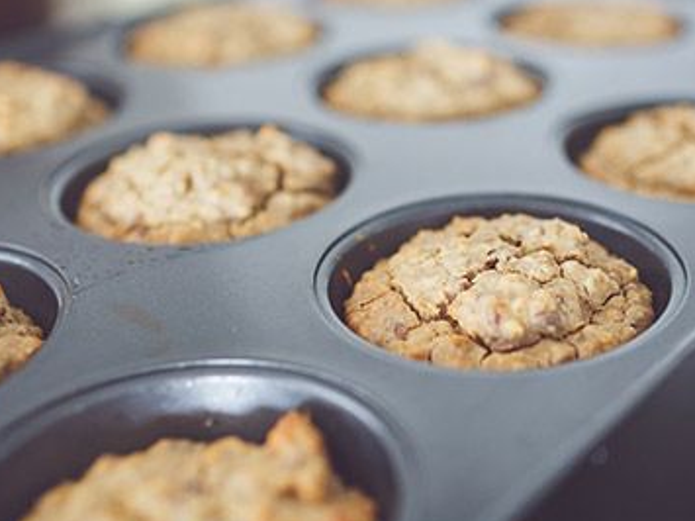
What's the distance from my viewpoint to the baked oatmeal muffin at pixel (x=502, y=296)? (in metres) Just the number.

0.297

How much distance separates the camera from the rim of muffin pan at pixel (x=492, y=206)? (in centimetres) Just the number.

33.0

